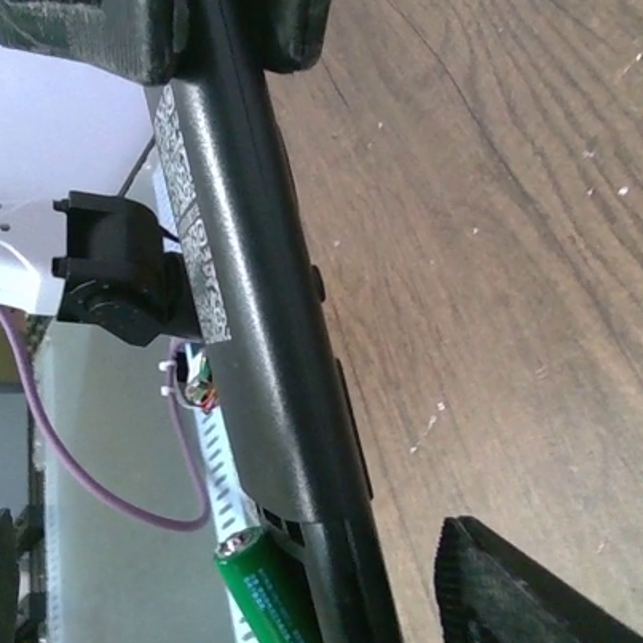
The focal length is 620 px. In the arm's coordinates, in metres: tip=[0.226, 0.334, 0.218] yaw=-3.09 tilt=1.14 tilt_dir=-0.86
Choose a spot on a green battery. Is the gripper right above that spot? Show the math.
Green battery: at (276, 619)
Spot straight below the gripper: (275, 555)
Gap right in the picture ≈ -0.006 m
Gap up in the picture ≈ -0.010 m
Picture right, in the arm's axes = (cos(yaw), sin(yaw)) = (cos(-3.09), sin(-3.09)) = (-0.999, -0.052)
Picture up, in the arm's axes = (-sin(yaw), cos(yaw)) = (0.052, -0.999)
Move = gap right · picture right + gap up · picture up = -0.006 · (-0.999, -0.052) + (-0.010) · (0.052, -0.999) = (0.005, 0.010) m
Target = tip + move = (0.226, 0.334) + (0.005, 0.010) = (0.231, 0.344) m
Length of the move = √(0.005² + 0.010²) = 0.011 m
Lined up (within 0.02 m)? 0.011 < 0.02, so yes
